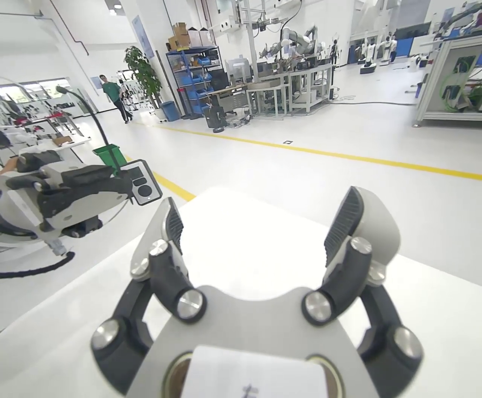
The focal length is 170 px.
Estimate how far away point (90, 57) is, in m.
4.843
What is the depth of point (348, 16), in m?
4.812
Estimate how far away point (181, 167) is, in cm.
245.1
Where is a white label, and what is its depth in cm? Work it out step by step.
Position in the image: (218, 372)
Edge pixels: (188, 371), (323, 371)
Span in pixels = 323 − 188 = 135 px
Real span ≈ 3.4 cm
Depth = focal length × real span ÷ span in pixels = 170 × 3.4 ÷ 135 = 4.3 cm
